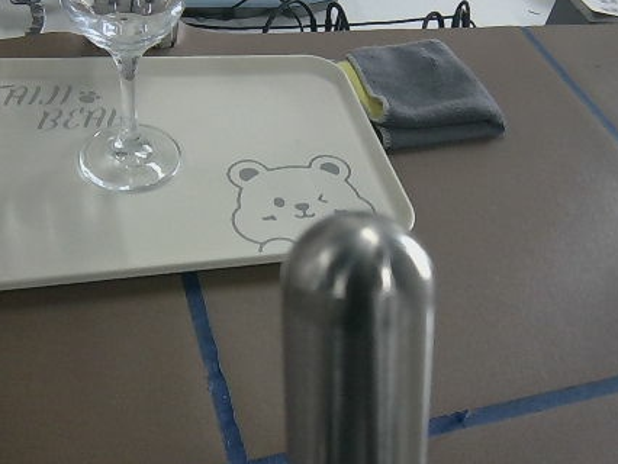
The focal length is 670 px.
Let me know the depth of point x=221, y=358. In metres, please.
0.382 metres
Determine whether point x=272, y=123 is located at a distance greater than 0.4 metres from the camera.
yep
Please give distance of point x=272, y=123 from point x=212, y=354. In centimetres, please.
21.8 centimetres
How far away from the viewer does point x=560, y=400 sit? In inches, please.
15.6 inches
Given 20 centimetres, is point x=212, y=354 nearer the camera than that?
nope
